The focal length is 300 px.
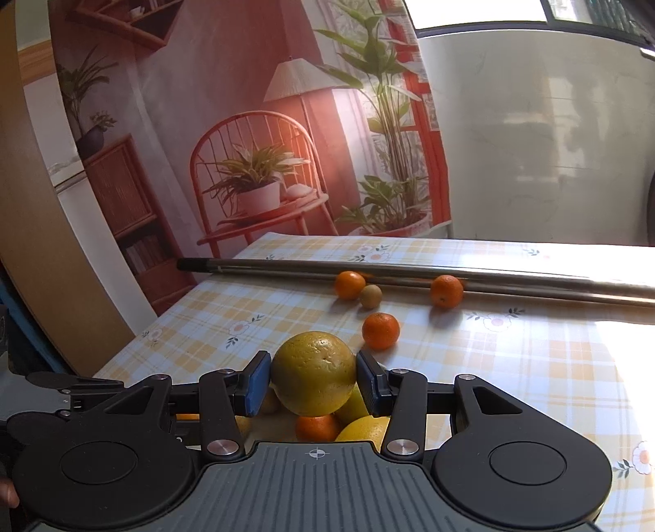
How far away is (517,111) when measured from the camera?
88.4cm

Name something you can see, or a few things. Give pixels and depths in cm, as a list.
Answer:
- yellow-green citrus (312, 374): 12.1 cm

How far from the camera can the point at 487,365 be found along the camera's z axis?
0.239 m

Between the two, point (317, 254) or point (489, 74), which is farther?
point (489, 74)

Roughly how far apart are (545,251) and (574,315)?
0.496 feet

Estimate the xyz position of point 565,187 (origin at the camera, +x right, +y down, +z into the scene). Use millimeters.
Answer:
(1087, -425, 931)

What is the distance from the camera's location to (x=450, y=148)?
1.124 metres

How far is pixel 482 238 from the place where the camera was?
1.286m

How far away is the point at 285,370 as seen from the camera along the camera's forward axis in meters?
0.125

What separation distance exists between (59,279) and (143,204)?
46.9 cm

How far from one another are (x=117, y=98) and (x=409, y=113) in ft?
3.234

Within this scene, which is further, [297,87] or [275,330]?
[297,87]

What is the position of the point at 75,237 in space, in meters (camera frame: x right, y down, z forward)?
(-0.915, -0.186, 0.898)

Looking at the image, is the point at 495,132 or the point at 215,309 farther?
the point at 495,132

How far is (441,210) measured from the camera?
1.117 meters

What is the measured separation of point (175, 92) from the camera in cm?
72.4

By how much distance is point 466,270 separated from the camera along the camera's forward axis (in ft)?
1.054

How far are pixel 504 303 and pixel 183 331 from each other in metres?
0.439
